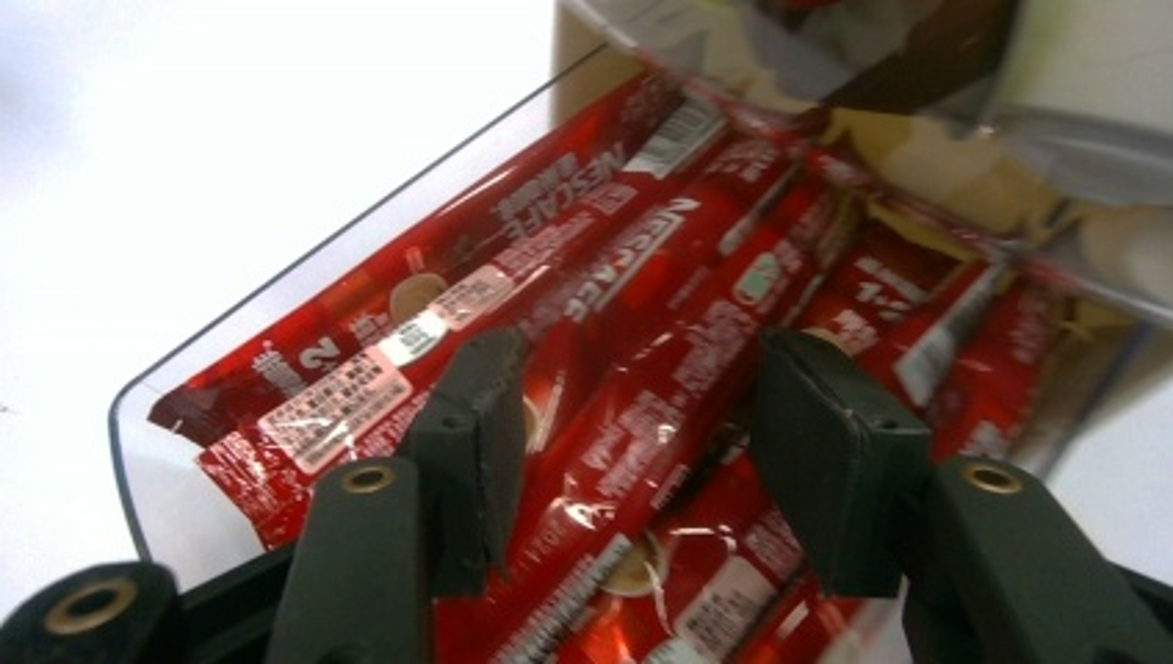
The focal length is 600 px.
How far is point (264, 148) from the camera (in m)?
0.241
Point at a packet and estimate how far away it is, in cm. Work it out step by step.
Position in the image: (576, 159)
Endpoints: (401, 236), (438, 291)
Size in the image = √((438 - 401)² + (291 - 236)²) = 66 px
True size ≈ 1.4 cm
Depth = focal length · true size / size in the image = 600 · 1.4 / 66 = 12.7 cm
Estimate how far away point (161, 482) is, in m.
0.104
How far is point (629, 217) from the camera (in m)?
0.135
